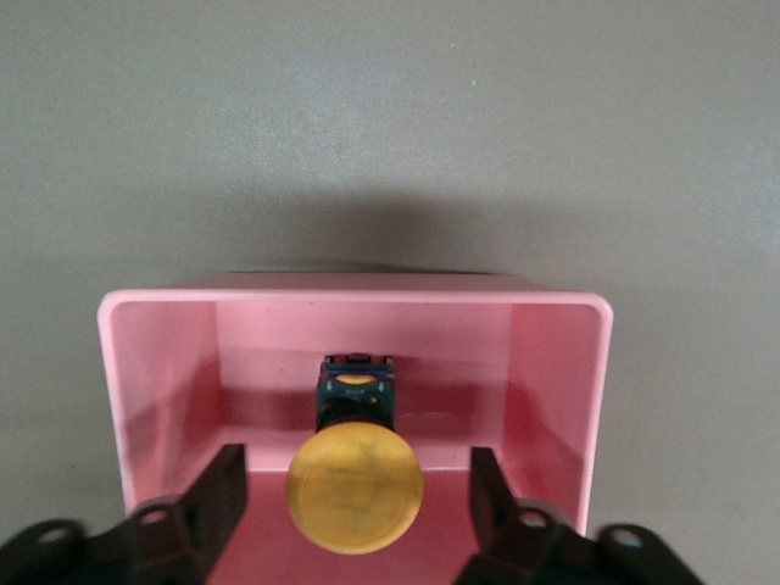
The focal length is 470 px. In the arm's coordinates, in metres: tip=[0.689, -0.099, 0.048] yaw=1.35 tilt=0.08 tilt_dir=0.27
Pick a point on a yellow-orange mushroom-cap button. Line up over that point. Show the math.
Yellow-orange mushroom-cap button: at (356, 490)
Going straight down, the gripper lands at: (362, 466)
Error right in the image ≈ 0.000 m
Error up in the image ≈ 0.011 m (measured parallel to the ground, though from here the point appears below the landing spot)
Image right, in the arm's axes = (cos(yaw), sin(yaw)) = (cos(1.35), sin(1.35)) = (0.219, 0.976)
Image up, in the arm's axes = (-sin(yaw), cos(yaw)) = (-0.976, 0.219)
Move = error right * image right + error up * image up = 0.000 * (0.219, 0.976) + 0.011 * (-0.976, 0.219) = (-0.011, 0.002) m
Target = tip + move = (0.689, -0.099) + (-0.011, 0.002) = (0.678, -0.097) m
Distance to move = sqrt((-0.011)^2 + 0.002^2) = 0.011 m
Lined up already (within 0.02 m)? 0.011 < 0.02, so yes
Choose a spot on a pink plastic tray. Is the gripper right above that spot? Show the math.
Pink plastic tray: at (556, 365)
Going straight down, the gripper lands at: (362, 466)
Error right in the image ≈ 0.070 m
Error up in the image ≈ 0.032 m
Image right, in the arm's axes = (cos(yaw), sin(yaw)) = (cos(1.35), sin(1.35)) = (0.219, 0.976)
Image up, in the arm's axes = (-sin(yaw), cos(yaw)) = (-0.976, 0.219)
Move = error right * image right + error up * image up = 0.070 * (0.219, 0.976) + 0.032 * (-0.976, 0.219) = (-0.016, 0.075) m
Target = tip + move = (0.689, -0.099) + (-0.016, 0.075) = (0.673, -0.024) m
Distance to move = sqrt((-0.016)^2 + 0.075^2) = 0.077 m
Lined up (within 0.02 m)? 0.077 >= 0.02, so no
